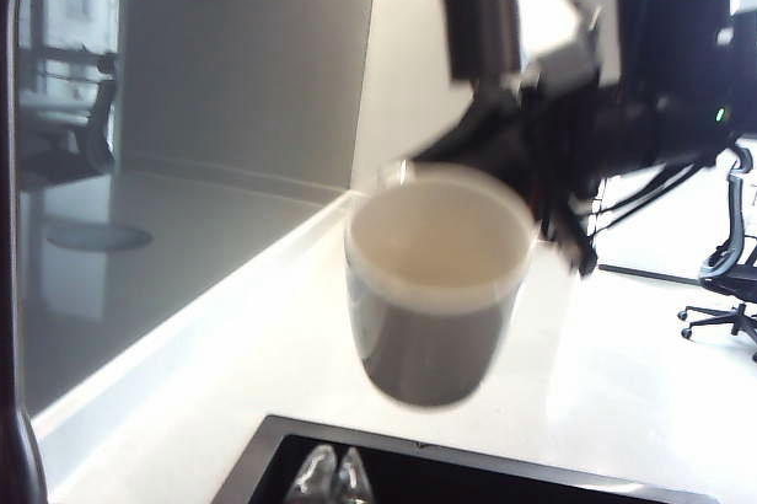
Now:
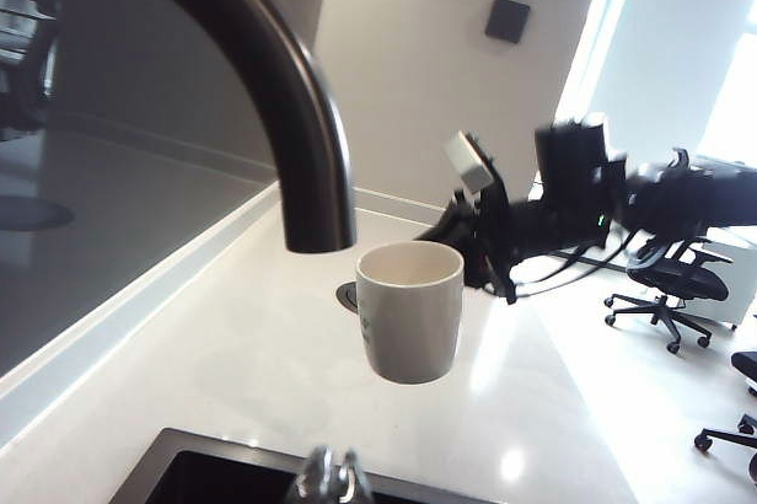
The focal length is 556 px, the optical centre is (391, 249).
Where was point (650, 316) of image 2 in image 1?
[730, 326]
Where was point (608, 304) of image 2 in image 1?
[683, 317]
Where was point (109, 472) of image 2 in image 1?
[220, 455]
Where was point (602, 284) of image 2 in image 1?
[674, 296]
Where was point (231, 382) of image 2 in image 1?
[324, 375]
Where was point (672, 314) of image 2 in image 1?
[753, 323]
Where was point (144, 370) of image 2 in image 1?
[239, 366]
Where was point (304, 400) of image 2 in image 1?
hidden
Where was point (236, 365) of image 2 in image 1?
[326, 360]
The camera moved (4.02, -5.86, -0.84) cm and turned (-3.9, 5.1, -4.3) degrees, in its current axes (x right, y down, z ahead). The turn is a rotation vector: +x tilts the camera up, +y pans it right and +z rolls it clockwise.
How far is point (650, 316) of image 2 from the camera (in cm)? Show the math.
Match in image 1: (730, 326)
Lens distortion: small
With the camera's turn undone = (730, 326) rotated by (3.9, -5.1, 4.3) degrees = (658, 307)
Disparity in y = 307 - 316 = -9 px, too small to triangulate
Estimated depth ≈ 358.7 cm
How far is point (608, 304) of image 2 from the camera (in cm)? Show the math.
Match in image 1: (683, 317)
Lens distortion: small
With the camera's turn undone = (683, 317) rotated by (3.9, -5.1, 4.3) degrees = (617, 296)
Disparity in x = 617 - 608 = 9 px, too small to triangulate
Estimated depth ≈ 357.2 cm
